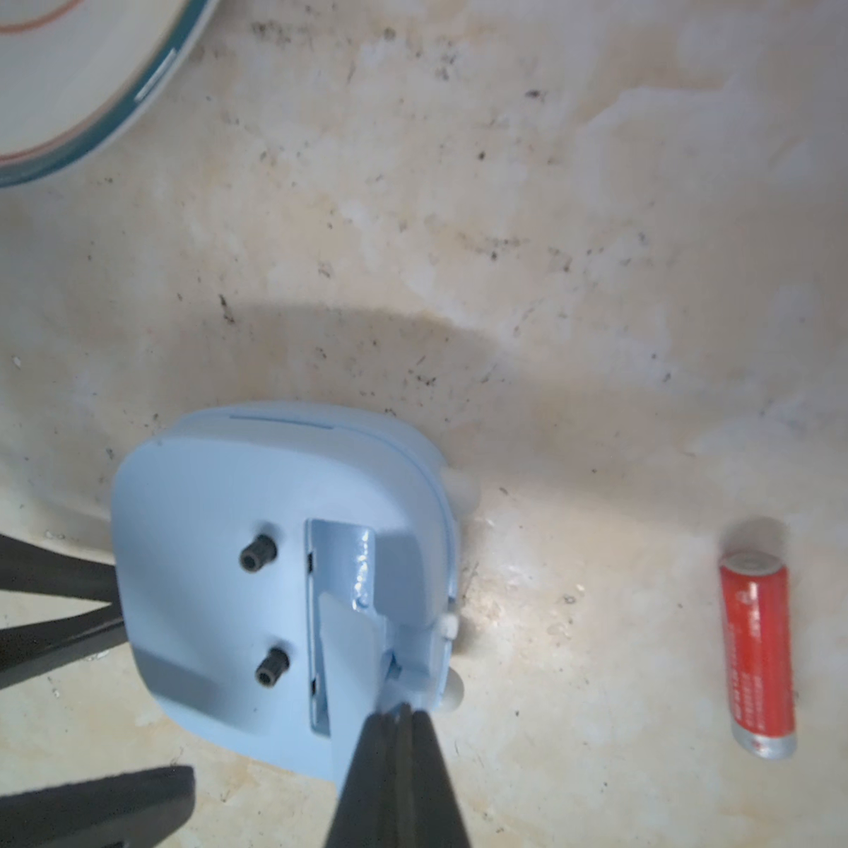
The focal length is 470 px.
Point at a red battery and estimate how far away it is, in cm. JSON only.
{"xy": [757, 654], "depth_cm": 11.4}
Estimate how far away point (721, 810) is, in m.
0.142
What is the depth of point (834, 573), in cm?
11.6
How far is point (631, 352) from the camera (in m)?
0.115
